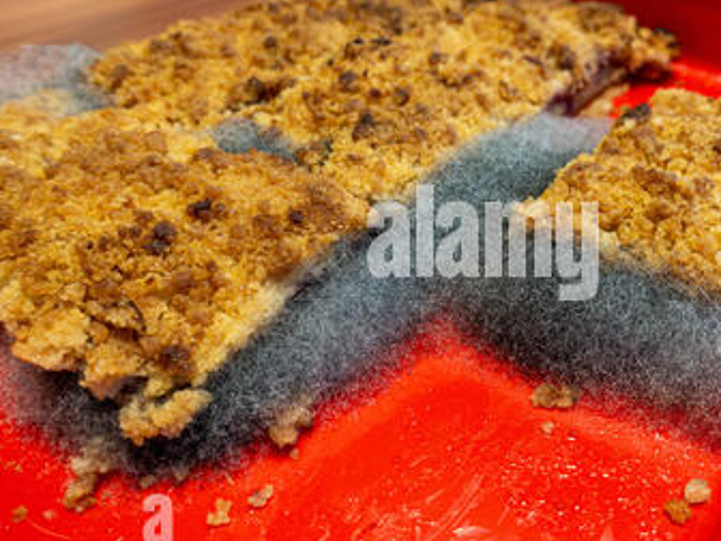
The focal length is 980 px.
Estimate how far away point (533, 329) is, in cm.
28.8
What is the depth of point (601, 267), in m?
0.293
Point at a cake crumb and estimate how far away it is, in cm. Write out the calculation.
Position in the image: (89, 475)
Edges: (74, 509), (104, 441)
Span in pixels = sqrt((104 - 74)^2 + (509 - 441)^2) = 74 px
Actual span: about 2.0 cm
Depth = focal length * actual span / span in pixels = 980 * 2.0 / 74 = 26.5 cm
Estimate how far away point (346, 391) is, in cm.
28.3
